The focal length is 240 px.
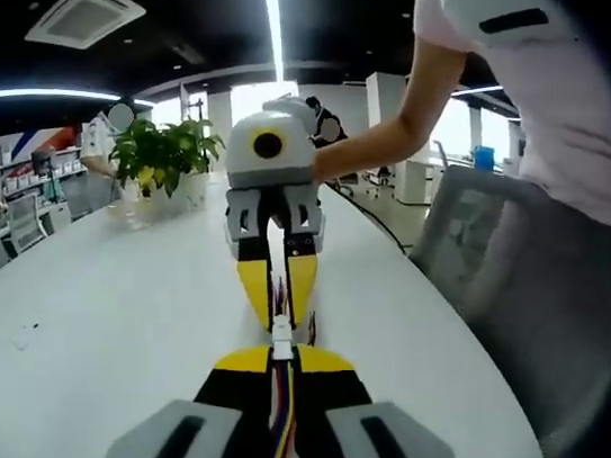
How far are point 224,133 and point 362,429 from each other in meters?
5.624

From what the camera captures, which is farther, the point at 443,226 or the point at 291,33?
the point at 291,33

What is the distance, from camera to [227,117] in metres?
4.782

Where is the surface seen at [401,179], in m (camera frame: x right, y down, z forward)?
(1.600, -0.824, 3.679)

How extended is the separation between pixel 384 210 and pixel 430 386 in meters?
3.420

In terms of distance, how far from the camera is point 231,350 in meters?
0.200

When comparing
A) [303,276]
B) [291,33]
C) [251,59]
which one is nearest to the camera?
[303,276]

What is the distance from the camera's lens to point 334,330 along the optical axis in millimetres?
228

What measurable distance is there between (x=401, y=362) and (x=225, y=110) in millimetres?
5681

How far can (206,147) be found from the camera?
663 millimetres

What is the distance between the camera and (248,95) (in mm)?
4712

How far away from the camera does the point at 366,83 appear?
14.998 ft

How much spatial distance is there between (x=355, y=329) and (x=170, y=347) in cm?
19.3

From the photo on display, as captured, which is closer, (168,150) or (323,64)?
(168,150)

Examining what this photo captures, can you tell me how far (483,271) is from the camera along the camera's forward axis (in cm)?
23.7

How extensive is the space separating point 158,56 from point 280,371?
4.907 m

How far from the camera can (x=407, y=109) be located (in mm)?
345

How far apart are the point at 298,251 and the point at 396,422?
0.442 ft

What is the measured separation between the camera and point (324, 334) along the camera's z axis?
22.2 cm

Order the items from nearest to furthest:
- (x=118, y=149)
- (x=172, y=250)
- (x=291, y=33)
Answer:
(x=172, y=250) < (x=118, y=149) < (x=291, y=33)

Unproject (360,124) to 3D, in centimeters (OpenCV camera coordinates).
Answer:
(131.6, -243.3, 507.0)

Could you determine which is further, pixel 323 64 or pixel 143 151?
pixel 323 64

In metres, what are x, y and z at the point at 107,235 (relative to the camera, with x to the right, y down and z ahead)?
(-0.587, 0.015, 0.527)
